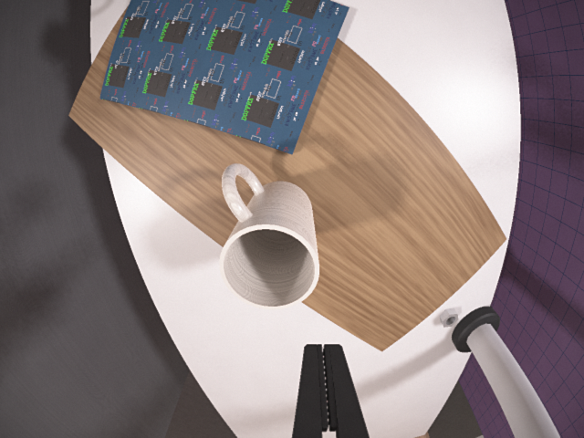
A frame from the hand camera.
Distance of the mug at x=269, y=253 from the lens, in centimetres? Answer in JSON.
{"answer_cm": 25.3}
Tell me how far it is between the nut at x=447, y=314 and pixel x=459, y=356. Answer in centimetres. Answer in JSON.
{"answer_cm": 15.3}
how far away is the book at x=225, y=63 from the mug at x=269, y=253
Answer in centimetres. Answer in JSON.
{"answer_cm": 18.9}
